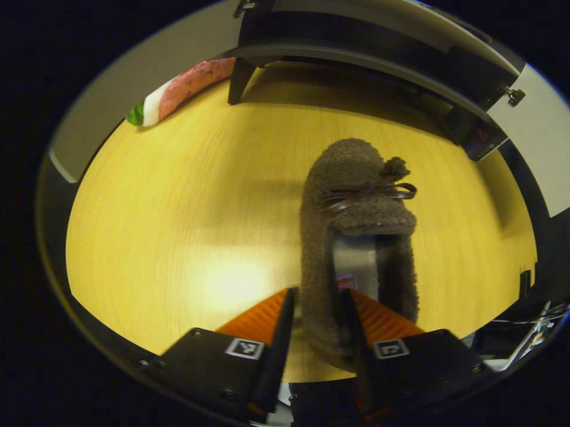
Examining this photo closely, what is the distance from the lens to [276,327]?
0.260ft

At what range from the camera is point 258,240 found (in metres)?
0.15

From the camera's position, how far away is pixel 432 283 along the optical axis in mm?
126

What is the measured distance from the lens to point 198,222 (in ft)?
0.50

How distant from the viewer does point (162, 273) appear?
0.14 meters

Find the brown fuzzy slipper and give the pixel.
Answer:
[354, 237]

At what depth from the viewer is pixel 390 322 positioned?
0.07m

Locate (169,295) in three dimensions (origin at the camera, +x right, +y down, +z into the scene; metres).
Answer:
(-0.105, 0.078, 0.129)

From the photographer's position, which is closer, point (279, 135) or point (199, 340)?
point (199, 340)

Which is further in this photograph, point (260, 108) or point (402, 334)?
point (260, 108)

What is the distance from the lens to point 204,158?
0.17 meters

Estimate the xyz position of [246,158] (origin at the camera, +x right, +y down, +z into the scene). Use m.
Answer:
(-0.039, -0.060, 0.173)

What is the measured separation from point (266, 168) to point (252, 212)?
0.157 feet

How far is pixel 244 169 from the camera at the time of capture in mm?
169

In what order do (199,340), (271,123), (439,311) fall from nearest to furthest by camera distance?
(199,340) → (439,311) → (271,123)

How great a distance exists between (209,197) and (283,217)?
70 mm

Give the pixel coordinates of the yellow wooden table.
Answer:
(176, 237)

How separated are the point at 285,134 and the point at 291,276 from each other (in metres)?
0.15

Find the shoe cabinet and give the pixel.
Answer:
(367, 53)

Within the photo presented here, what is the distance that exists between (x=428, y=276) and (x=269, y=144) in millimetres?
214
